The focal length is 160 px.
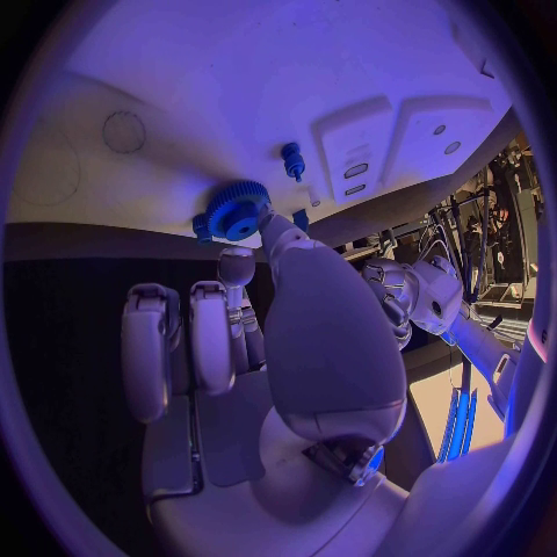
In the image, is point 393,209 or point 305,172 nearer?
point 305,172

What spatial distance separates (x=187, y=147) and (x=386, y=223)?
0.509 m

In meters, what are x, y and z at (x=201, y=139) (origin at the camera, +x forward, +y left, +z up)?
(0.068, 0.041, 0.062)

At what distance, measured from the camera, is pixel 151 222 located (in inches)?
4.51

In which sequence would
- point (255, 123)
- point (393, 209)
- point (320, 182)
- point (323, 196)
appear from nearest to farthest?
point (255, 123) < point (320, 182) < point (323, 196) < point (393, 209)

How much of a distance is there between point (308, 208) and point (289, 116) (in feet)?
0.426

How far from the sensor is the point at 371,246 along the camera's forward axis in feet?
4.529

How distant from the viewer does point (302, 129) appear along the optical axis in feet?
0.264

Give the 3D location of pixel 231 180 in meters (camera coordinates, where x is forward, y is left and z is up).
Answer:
(0.110, 0.034, 0.061)

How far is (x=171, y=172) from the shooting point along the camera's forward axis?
0.259 feet

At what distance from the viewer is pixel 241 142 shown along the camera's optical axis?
0.080 m

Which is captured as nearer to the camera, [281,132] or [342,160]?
[281,132]

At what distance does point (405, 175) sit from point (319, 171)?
0.404 feet

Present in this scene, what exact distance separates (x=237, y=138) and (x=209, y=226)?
0.070 meters

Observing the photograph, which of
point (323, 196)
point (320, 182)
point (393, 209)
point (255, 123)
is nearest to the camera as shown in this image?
point (255, 123)

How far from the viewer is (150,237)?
14.3cm

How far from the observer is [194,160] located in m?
0.079

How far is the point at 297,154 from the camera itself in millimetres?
93

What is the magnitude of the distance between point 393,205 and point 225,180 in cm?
33.0

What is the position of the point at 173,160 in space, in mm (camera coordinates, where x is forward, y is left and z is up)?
(72, 61, 57)

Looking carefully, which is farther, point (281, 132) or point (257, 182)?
point (257, 182)

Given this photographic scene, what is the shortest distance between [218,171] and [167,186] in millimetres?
38

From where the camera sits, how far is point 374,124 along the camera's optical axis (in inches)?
2.78
